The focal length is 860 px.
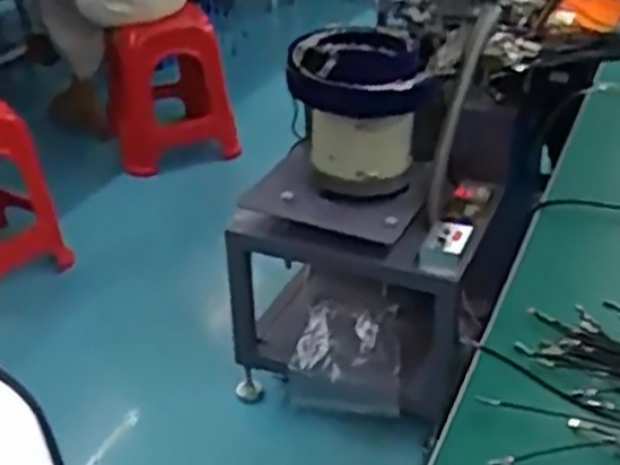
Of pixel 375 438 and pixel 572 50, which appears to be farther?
pixel 375 438

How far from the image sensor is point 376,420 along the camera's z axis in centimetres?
175.1

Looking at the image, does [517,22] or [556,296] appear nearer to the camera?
[556,296]

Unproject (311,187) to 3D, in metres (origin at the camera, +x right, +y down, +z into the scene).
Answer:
(0.002, -0.086, 1.659)

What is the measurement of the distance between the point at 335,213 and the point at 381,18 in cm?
57.8

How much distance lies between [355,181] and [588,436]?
86.4 centimetres

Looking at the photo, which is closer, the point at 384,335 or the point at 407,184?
the point at 407,184

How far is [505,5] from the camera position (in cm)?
173.6

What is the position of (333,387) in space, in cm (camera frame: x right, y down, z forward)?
(4.9, 31.9, 177.4)

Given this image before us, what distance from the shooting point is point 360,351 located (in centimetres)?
187.3

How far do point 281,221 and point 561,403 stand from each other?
35.04 inches

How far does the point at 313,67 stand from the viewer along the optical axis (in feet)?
4.91

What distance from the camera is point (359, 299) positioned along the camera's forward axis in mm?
1900

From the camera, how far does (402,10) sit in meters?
1.88

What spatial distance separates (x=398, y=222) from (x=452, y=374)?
0.35 m

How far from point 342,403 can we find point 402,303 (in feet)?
1.05

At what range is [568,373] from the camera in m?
0.91

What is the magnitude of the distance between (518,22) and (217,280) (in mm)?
1338

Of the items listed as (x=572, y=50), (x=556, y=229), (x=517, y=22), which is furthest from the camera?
(x=517, y=22)

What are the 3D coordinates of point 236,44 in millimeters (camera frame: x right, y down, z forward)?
(-246, -632, 2915)

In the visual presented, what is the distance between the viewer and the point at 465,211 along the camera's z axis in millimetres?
1665

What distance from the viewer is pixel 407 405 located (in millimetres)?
1846

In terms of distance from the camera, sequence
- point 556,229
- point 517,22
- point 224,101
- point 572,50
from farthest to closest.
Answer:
point 224,101, point 517,22, point 572,50, point 556,229
